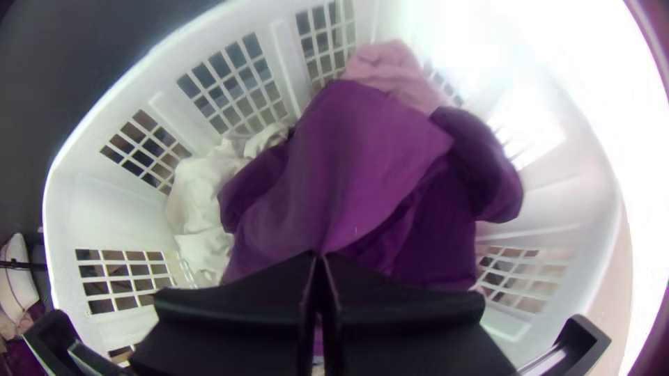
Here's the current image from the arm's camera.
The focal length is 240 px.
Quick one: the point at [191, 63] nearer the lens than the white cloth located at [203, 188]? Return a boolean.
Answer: true
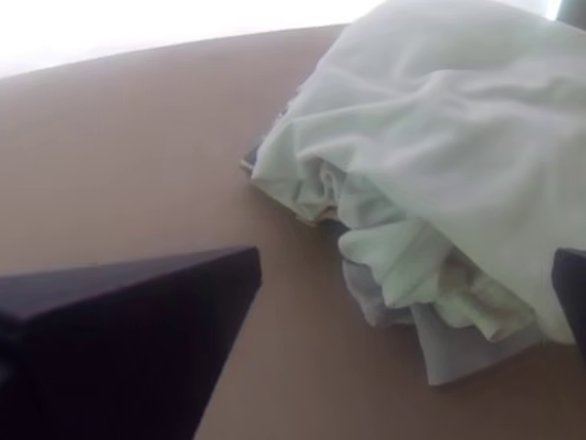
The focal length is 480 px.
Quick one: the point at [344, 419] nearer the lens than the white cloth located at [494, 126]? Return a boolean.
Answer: false
